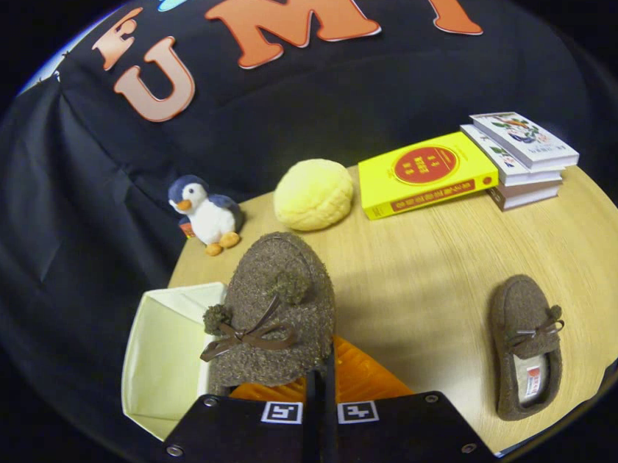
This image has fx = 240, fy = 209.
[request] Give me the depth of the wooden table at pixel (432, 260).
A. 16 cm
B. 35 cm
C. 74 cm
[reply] B
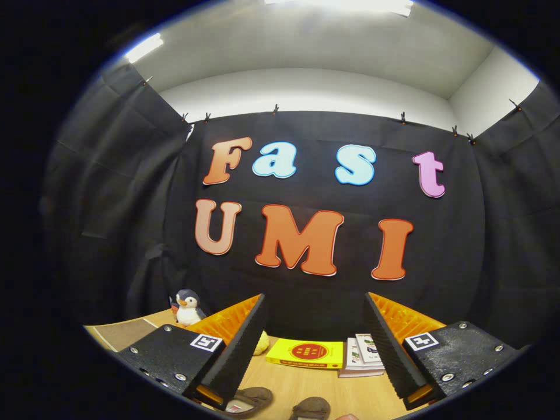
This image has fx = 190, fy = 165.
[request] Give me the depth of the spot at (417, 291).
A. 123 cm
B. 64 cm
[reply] B
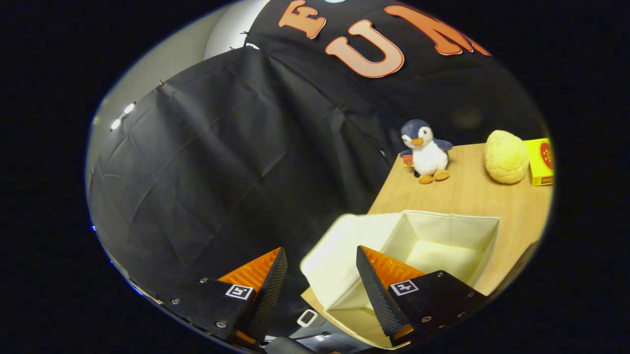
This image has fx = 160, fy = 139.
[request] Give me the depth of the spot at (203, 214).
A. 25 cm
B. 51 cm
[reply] B
